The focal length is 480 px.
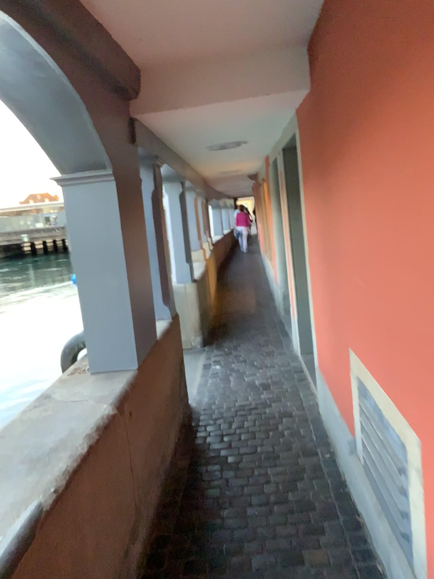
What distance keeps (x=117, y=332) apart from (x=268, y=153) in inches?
121

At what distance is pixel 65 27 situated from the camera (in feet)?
5.43

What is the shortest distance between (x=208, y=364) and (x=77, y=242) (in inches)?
106

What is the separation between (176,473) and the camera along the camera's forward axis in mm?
2756

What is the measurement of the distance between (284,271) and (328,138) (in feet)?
8.85

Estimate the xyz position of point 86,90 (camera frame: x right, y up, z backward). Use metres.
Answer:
(-0.52, 0.76, -1.92)

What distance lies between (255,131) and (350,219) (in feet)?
7.49

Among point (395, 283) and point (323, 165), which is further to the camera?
point (323, 165)

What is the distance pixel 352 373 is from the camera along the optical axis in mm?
2150

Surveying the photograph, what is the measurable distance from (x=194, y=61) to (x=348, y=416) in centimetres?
199

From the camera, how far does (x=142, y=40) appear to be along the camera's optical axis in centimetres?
215

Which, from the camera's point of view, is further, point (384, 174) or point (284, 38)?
point (284, 38)

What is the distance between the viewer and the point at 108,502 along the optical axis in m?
1.75

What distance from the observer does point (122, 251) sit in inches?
92.4

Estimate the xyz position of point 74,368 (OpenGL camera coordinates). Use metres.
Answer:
(-0.71, -0.43, -2.44)

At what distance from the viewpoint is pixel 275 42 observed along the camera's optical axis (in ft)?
7.89

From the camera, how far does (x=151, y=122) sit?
2723mm

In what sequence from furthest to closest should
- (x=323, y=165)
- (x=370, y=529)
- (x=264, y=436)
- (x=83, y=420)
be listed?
(x=264, y=436)
(x=323, y=165)
(x=370, y=529)
(x=83, y=420)

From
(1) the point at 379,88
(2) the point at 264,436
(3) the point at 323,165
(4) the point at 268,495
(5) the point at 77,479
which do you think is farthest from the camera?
(2) the point at 264,436

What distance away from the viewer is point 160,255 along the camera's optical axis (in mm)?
3461

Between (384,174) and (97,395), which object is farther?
(97,395)

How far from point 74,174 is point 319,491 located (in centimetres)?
193

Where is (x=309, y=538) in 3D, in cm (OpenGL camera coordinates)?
(40, -110, -208)
